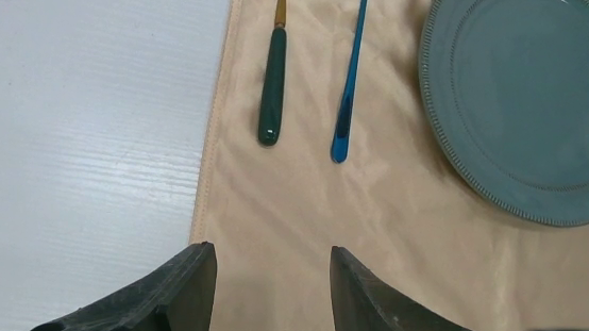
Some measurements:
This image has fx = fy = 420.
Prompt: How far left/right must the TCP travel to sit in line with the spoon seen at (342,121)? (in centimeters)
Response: Should be 4.3cm right.

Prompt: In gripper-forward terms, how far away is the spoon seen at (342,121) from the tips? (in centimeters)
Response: Still 14.8cm.

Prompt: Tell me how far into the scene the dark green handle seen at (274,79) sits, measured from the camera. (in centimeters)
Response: Around 28.0cm.

